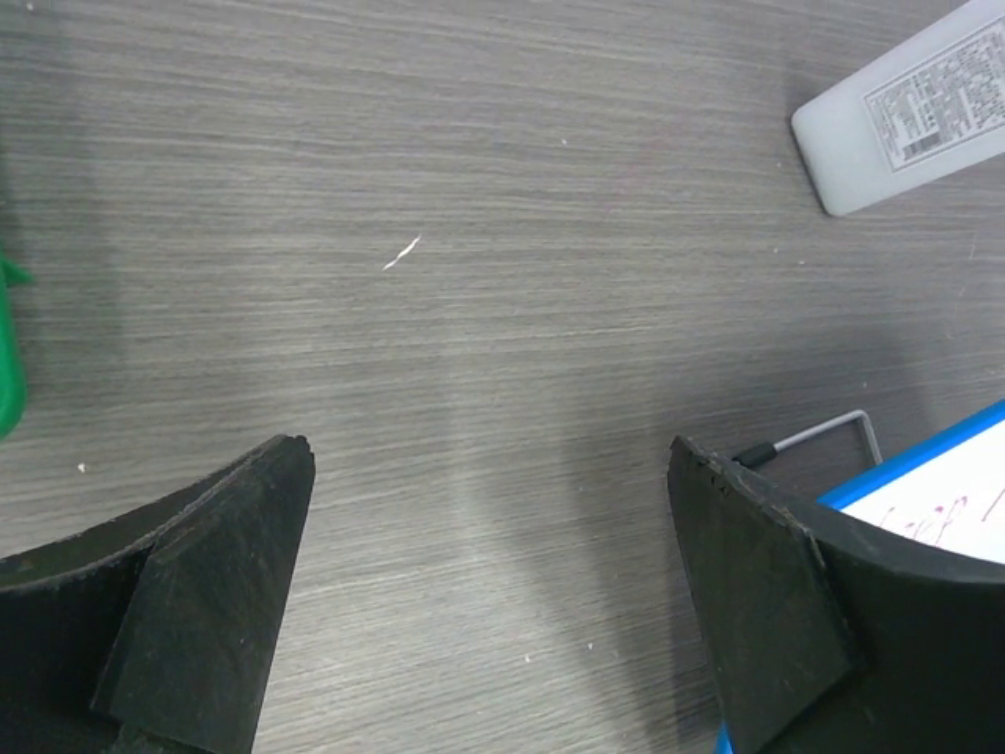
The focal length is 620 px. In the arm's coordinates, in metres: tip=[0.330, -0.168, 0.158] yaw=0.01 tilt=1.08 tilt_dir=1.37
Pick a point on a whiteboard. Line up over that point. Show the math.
Whiteboard: pixel (947, 503)
Where the gripper would land: (380, 469)
Offset right in the image ≈ 0.197 m
Offset up in the image ≈ -0.016 m
Image right, in the arm's axes = (cos(yaw), sin(yaw)) = (cos(0.01), sin(0.01)) = (1.000, 0.010)
Image up, in the arm's axes = (-sin(yaw), cos(yaw)) = (-0.010, 1.000)
Move = offset right × image right + offset up × image up = 0.197 × (1.000, 0.010) + (-0.016) × (-0.010, 1.000) = (0.197, -0.014) m
Goal = tip + move = (0.330, -0.168) + (0.197, -0.014) = (0.527, -0.182) m
Distance to move = √(0.197² + (-0.014)²) = 0.197 m
Lined up to begin with (within 0.02 m)? 0.197 ≥ 0.02, so no
